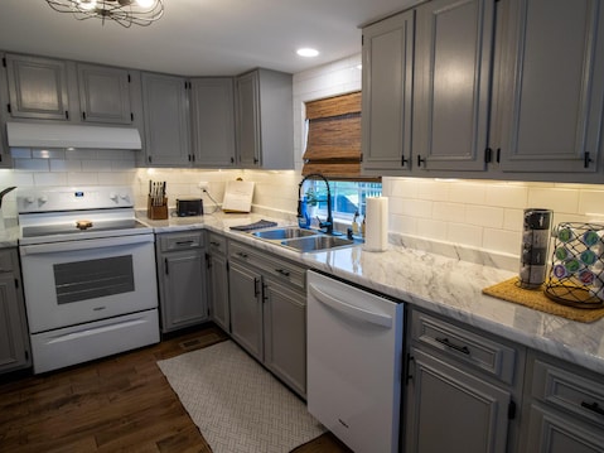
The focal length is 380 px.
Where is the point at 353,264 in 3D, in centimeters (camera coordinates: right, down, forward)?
(26, 19, 191)

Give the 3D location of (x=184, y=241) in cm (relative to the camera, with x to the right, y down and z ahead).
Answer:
(-94, 12, 324)

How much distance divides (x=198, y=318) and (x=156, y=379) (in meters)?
0.71

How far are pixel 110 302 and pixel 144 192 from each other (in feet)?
3.98

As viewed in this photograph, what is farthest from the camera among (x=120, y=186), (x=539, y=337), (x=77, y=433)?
(x=120, y=186)

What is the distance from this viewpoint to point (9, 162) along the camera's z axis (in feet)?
9.97

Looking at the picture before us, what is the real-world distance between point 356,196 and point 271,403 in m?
1.51

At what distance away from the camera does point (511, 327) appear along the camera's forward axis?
45.4 inches

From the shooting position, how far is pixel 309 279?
6.66ft

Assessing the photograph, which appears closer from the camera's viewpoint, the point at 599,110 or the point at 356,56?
the point at 599,110

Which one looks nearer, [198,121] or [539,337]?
[539,337]

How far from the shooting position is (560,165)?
50.6 inches

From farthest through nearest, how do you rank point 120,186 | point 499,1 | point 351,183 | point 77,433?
point 120,186, point 351,183, point 77,433, point 499,1

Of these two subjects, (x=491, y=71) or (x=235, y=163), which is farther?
(x=235, y=163)

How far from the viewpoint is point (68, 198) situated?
3.32m

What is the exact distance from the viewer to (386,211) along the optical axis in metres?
2.13

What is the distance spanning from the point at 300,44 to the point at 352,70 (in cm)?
41

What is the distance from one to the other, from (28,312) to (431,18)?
10.0ft

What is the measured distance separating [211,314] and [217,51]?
2.11 m

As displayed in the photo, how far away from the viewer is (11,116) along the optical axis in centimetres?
301

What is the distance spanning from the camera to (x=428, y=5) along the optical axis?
1.74 m

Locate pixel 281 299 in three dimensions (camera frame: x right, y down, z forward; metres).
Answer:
(-0.11, 0.44, 2.35)

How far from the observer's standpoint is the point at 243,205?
3.89 metres
